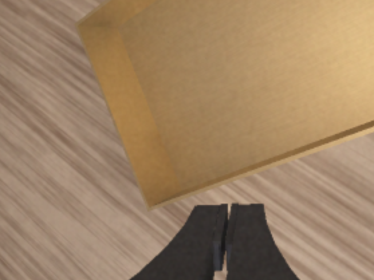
[request] Give the depth of the tray at pixel (x=254, y=40) relative to the camera. (Unit: mm) A rough figure will do.
[reply] 246
[request] how far away is the spot at (x=126, y=31) from the camera in this shot
(Unit: mm) A rough figure will do.
[reply] 309
[request] Straight-line distance, the tray at pixel (x=254, y=40) to the spot at (x=77, y=102)? (Unit: mm) A rough figure will do.
[reply] 178
[request] If I drew a straight line from the spot at (x=126, y=31) to the spot at (x=357, y=73), how long would it be? (Unit: mm) A rough figure will do.
[reply] 176
[request] Taking the spot at (x=345, y=218) as the reference, how far behind it is the spot at (x=77, y=102) in depth? (Unit: mm) A rough figure will do.
[reply] 126
[request] Which one is deeper in the image, the spot at (x=357, y=73) or the spot at (x=84, y=225)?
[reply] spot at (x=84, y=225)
[request] Depth estimate for the spot at (x=70, y=197), please. (Unit: mm) A rough figure will do.
[reply] 392
[request] Range to the spot at (x=0, y=172)? (Unit: mm) A rough figure will do.
[reply] 451
